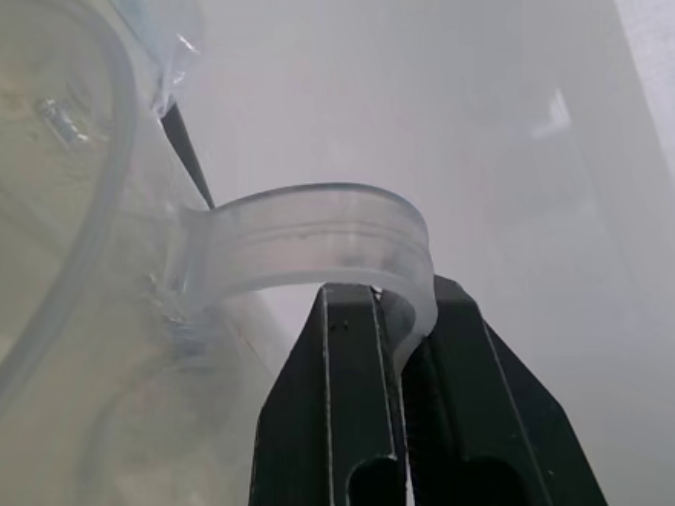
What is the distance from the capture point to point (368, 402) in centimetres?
6.5

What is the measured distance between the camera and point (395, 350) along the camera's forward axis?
0.254 ft

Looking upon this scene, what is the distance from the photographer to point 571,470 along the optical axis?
2.47 inches

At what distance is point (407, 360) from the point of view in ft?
0.26

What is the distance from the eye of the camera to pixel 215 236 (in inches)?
3.21

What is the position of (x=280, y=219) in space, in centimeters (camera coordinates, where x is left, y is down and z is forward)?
(0.8, -0.5, 8.1)

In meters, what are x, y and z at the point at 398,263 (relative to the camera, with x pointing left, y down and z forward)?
(-0.008, 0.001, 0.078)

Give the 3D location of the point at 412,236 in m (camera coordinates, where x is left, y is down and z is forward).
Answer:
(-0.010, -0.002, 0.081)

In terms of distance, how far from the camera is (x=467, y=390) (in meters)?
0.07

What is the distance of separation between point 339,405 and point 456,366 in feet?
0.05

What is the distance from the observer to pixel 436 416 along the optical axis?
68 mm

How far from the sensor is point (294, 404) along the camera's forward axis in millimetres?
65

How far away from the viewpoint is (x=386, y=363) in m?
0.07
